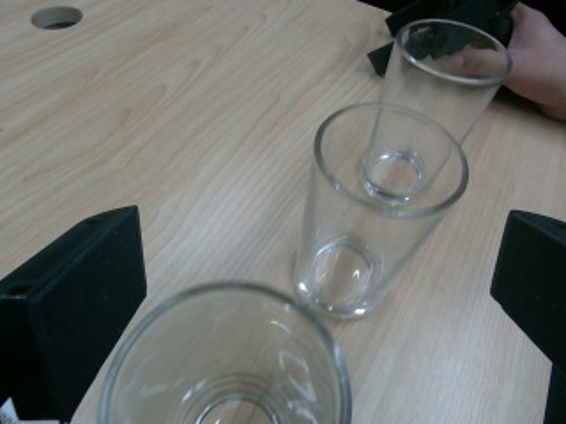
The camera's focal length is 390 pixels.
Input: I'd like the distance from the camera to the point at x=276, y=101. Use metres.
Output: Its depth is about 0.345 m.
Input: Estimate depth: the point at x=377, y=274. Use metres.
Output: I'd say 0.179 m.
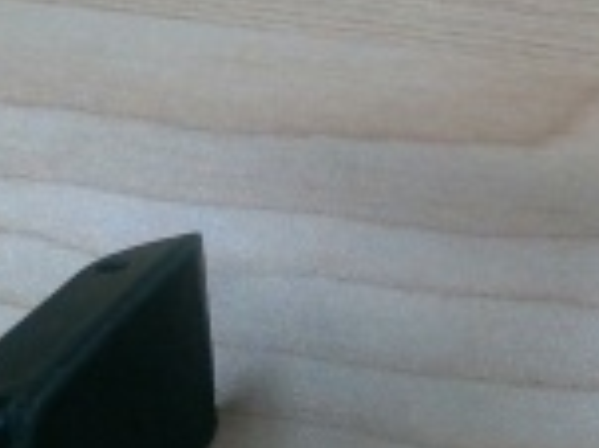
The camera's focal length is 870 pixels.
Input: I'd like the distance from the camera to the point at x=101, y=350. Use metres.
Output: Its depth is about 0.072 m.
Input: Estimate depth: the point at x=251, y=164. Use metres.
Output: I'd say 0.122 m.
